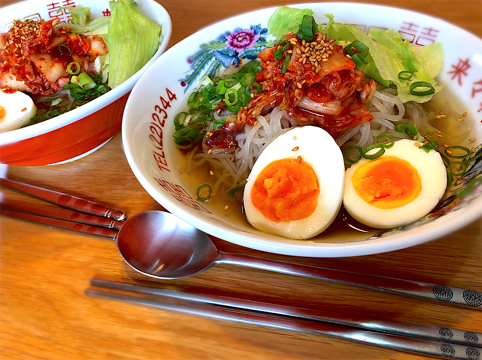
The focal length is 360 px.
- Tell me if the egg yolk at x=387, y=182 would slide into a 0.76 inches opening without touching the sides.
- No.
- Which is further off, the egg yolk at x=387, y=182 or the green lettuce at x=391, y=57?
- It's the green lettuce.
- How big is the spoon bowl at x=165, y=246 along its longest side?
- Best guess, 2.1 inches.
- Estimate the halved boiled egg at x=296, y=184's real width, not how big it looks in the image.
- Something like 1.8 inches.
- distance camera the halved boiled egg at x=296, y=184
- Around 6.9 inches.
